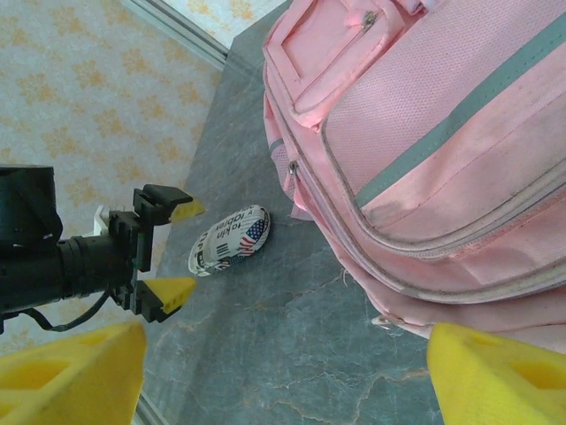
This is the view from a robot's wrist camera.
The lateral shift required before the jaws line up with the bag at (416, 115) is 79 millimeters right.
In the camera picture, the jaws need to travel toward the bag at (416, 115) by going up.
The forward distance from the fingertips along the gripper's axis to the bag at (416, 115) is 147 millimeters.
